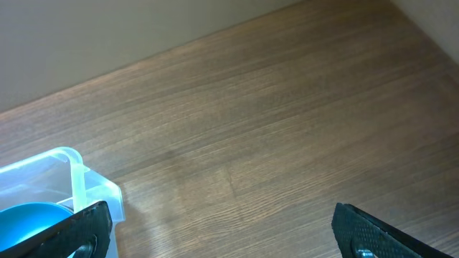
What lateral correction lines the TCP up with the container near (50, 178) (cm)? 24.4 centimetres left
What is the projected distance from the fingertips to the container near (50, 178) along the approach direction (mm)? about 186 millimetres
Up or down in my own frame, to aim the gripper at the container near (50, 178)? down
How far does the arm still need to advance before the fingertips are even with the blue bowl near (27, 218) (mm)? about 173 millimetres
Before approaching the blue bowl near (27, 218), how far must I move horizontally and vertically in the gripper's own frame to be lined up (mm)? 288 millimetres left, 184 millimetres down
